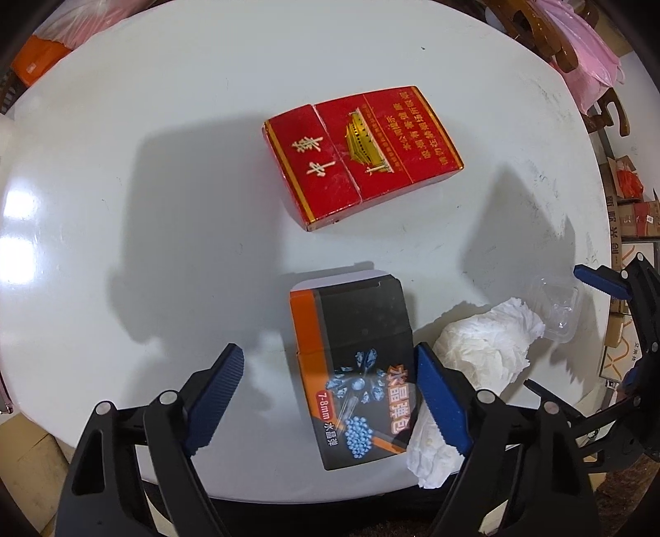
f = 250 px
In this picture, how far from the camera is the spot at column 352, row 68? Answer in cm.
11.8 centimetres
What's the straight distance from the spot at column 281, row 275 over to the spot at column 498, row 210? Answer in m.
0.138 metres
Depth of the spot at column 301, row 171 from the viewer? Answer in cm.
10.0 centimetres
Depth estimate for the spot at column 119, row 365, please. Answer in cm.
10.6 centimetres
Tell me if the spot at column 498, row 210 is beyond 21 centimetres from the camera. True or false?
False
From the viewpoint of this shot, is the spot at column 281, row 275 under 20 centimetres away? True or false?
True
